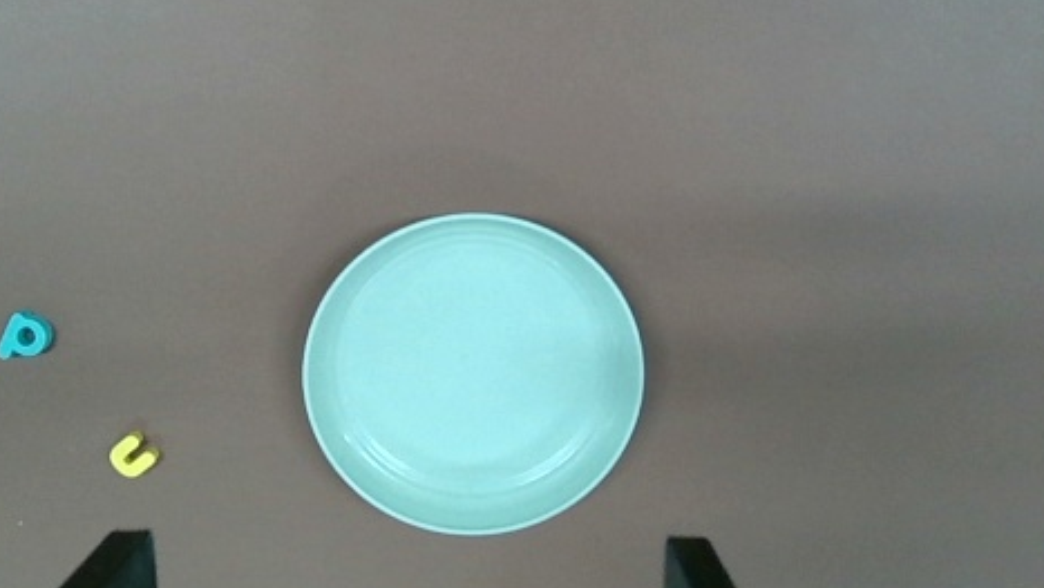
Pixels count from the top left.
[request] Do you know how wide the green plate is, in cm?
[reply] 20.0
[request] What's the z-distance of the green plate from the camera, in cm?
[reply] 52.3
